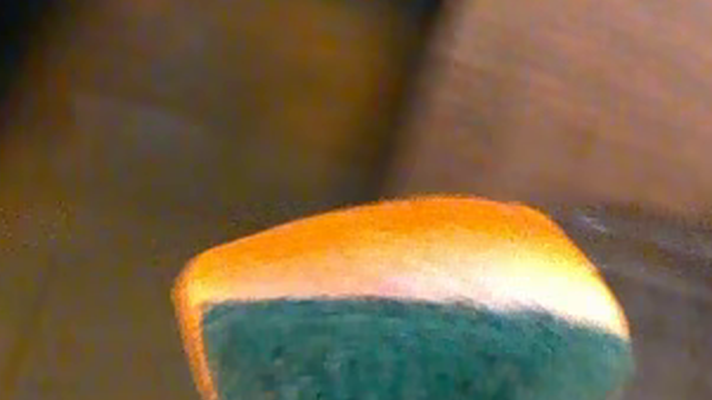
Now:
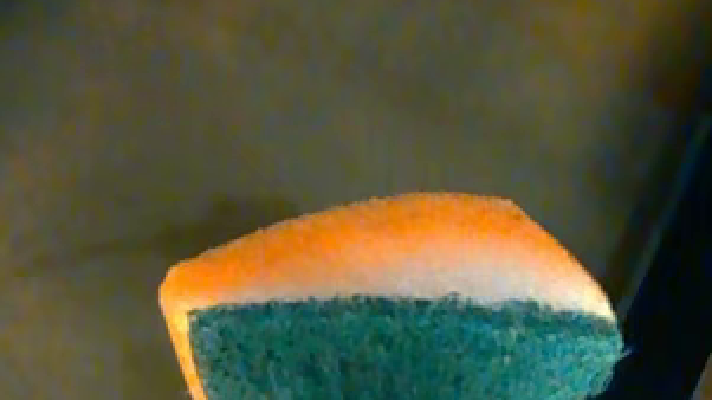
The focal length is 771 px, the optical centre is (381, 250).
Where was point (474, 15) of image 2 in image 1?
[238, 124]
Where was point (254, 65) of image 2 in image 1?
[102, 176]
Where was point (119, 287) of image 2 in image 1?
[22, 317]
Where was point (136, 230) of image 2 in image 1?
[32, 281]
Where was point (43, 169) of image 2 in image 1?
out of view
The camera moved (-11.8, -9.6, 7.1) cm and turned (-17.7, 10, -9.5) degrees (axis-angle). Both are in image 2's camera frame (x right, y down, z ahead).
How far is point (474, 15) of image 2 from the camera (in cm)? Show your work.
Match in image 1: (238, 124)
Lens distortion: small
Without the rotation = (238, 124) rotated by (17.7, -10, 9.5) degrees = (116, -196)
Parallax in x = 116 - 474 = -358 px
Pixels from centre = 116 - 381 = -265 px
Depth = (focal length * move right - pixels from centre * move ahead) / parallax = (771 * (-11.8) - (-265) * 7.1) / (-358) = (-9097.8 - (-1881.5)) / (-358) = -7216.3 / (-358) = 20.2 cm
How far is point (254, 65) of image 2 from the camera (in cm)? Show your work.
Match in image 1: (102, 176)
Lens distortion: small
Without the rotation = (102, 176) rotated by (17.7, -10, 9.5) degrees = (-58, -167)
Parallax in x = -58 - 254 = -312 px
Pixels from centre = -58 - 381 = -439 px
Depth = (focal length * move right - pixels from centre * move ahead) / parallax = (771 * (-11.8) - (-439) * 7.1) / (-312) = (-9097.8 - (-3116.9)) / (-312) = -5980.9 / (-312) = 19.2 cm
